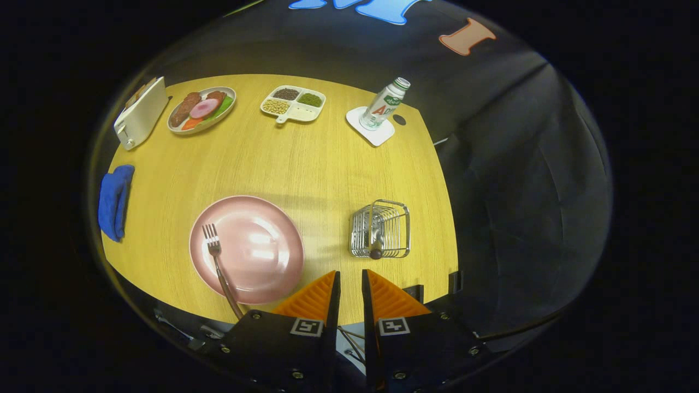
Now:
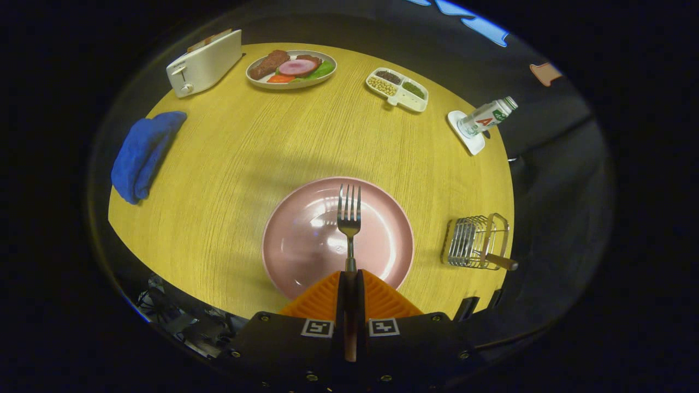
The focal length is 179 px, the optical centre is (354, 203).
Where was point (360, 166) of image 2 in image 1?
[252, 184]
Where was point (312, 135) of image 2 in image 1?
[215, 168]
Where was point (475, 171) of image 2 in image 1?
[382, 160]
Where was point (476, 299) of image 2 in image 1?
[420, 287]
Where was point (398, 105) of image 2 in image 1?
[289, 121]
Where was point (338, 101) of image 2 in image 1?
[236, 132]
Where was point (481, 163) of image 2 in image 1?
[391, 151]
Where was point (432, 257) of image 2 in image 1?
[338, 252]
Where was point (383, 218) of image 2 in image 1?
[272, 226]
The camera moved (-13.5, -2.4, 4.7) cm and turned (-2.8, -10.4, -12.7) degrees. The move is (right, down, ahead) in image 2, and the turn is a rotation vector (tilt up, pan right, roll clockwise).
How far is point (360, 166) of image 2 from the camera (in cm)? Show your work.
In image 1: (252, 184)
Lens distortion: too large to triangulate
Depth by eye: about 28.9 cm
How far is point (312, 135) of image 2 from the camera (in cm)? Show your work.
In image 1: (215, 168)
Lens distortion: too large to triangulate
Depth by eye: about 27.4 cm
